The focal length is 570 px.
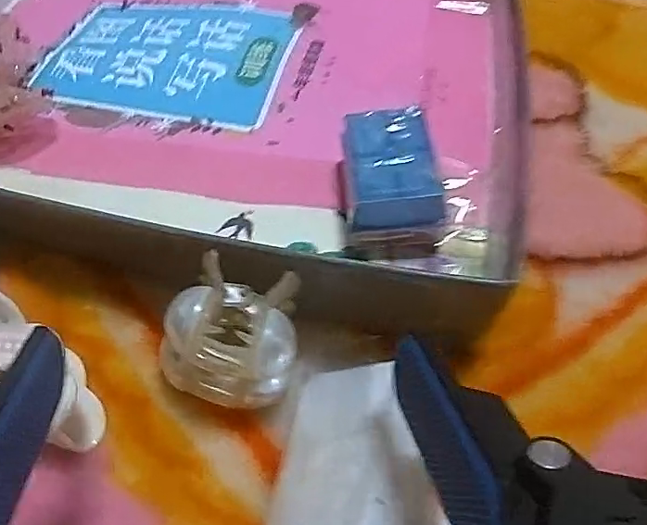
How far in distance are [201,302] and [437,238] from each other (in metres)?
0.084

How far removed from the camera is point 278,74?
237mm

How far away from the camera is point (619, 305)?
0.601 ft

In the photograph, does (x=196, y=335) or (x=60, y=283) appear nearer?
(x=196, y=335)

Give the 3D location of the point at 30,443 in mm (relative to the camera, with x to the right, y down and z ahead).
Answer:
(-51, 34, 89)

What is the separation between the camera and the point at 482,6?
0.896 ft

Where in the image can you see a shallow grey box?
(508,31)

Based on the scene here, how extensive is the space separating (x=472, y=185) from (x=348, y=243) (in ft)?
0.176

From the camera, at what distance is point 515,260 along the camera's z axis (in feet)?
0.479

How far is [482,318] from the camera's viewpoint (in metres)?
0.156

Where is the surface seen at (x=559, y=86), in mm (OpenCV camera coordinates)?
(115, -79, 245)

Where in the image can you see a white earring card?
[345, 522]

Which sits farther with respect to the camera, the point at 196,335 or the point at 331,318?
the point at 331,318

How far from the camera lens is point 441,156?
213 mm

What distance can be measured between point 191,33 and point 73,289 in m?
0.143

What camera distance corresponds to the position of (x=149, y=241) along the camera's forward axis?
158 mm

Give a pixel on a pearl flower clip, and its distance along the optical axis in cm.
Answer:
[224, 344], 14.1 cm

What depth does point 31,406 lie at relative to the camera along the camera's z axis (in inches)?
3.59

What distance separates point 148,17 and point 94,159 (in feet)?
0.339

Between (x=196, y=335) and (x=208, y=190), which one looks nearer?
(x=196, y=335)
